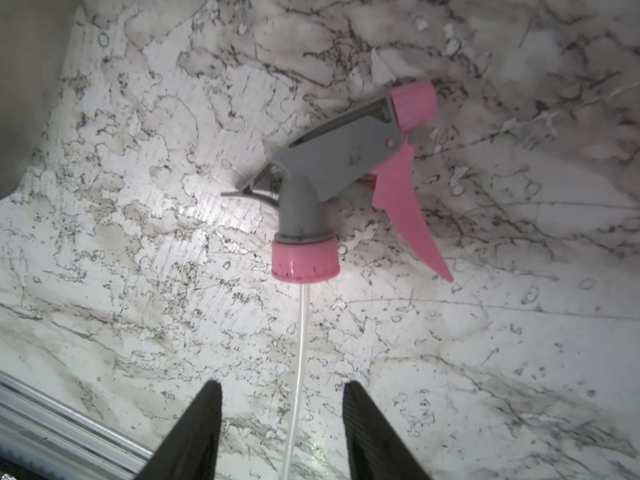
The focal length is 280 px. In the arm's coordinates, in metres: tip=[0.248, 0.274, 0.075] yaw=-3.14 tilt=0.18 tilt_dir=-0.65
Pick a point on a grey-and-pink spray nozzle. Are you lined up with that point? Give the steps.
Grey-and-pink spray nozzle: at (359, 143)
Going straight down, the gripper lands at: (302, 301)
Offset right in the image ≈ 0.020 m
Offset up in the image ≈ 0.076 m
Image right, in the arm's axes = (cos(yaw), sin(yaw)) = (cos(-3.14), sin(-3.14)) = (-1.000, -0.002)
Image up, in the arm's axes = (-sin(yaw), cos(yaw)) = (0.002, -1.000)
Move = offset right × image right + offset up × image up = 0.020 × (-1.000, -0.002) + 0.076 × (0.002, -1.000) = (-0.020, -0.076) m
Target = tip + move = (0.248, 0.274) + (-0.020, -0.076) = (0.228, 0.198) m
Length of the move = √((-0.020)² + (-0.076)²) = 0.079 m
Lined up (within 0.02 m)? 0.079 ≥ 0.02, so no
